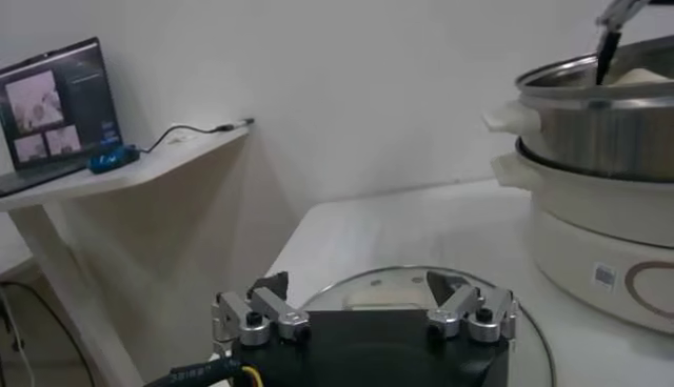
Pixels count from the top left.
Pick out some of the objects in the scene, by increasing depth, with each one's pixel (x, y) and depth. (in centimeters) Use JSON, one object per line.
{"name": "white electric steamer pot", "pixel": [596, 164], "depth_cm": 27.8}
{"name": "white desk", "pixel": [477, 228], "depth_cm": 52.9}
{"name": "blue computer mouse", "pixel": [121, 156], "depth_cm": 55.4}
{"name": "white desk", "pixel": [38, 231], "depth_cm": 76.8}
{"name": "laptop", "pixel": [57, 108], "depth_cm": 79.3}

